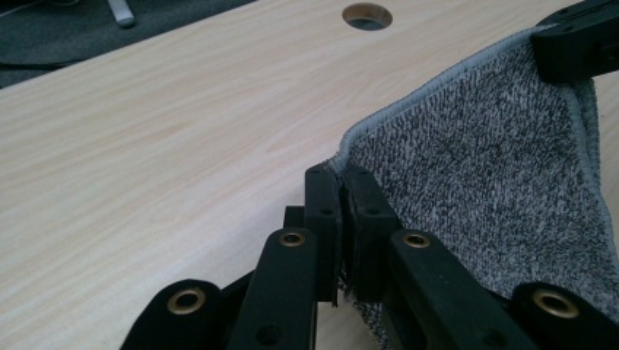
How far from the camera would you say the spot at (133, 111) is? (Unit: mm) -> 237 mm
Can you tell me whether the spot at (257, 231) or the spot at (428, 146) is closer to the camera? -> The spot at (428, 146)
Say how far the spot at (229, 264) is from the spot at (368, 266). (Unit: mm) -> 116 mm
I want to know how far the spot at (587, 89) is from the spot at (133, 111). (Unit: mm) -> 273 mm
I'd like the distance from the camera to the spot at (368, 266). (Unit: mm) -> 81 mm
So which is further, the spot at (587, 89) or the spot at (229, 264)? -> The spot at (229, 264)
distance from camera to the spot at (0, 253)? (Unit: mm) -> 176 mm
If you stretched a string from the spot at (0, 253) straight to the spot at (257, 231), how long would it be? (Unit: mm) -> 143 mm
